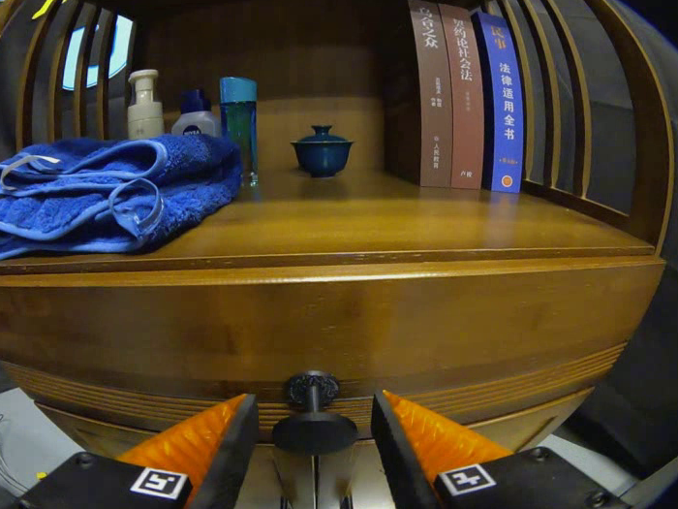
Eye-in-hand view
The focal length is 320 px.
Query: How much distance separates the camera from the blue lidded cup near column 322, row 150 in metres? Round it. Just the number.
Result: 0.32
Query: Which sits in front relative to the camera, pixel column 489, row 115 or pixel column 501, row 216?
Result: pixel column 501, row 216
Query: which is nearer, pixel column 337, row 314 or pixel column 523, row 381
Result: pixel column 337, row 314
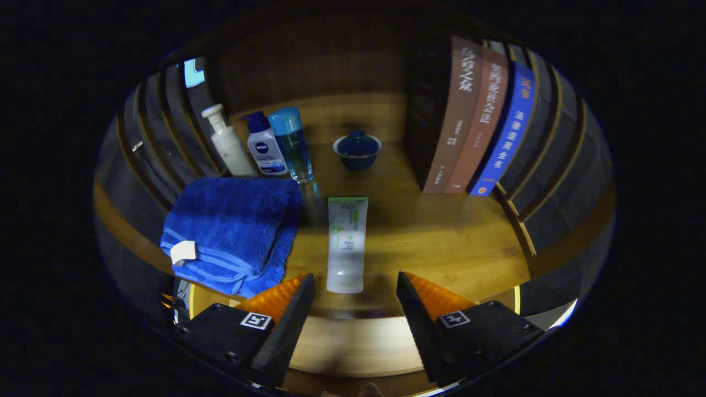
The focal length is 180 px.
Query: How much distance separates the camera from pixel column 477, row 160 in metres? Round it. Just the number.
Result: 0.19
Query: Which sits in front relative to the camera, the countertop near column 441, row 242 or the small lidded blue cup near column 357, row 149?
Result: countertop
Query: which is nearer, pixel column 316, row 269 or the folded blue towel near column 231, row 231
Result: folded blue towel near column 231, row 231
